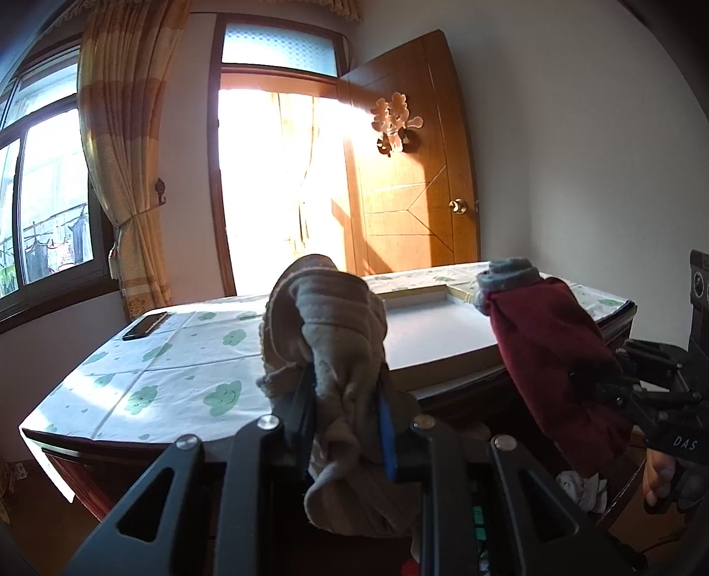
Question: Estimate depth: the point at (221, 223).
Answer: 114.2 centimetres

Question: Can you tell if the point at (379, 168) is more than 300 centimetres away from the camera?
Answer: No

Question: How far off is the point at (396, 516) from whoever took this picture?
Answer: 7.9 centimetres

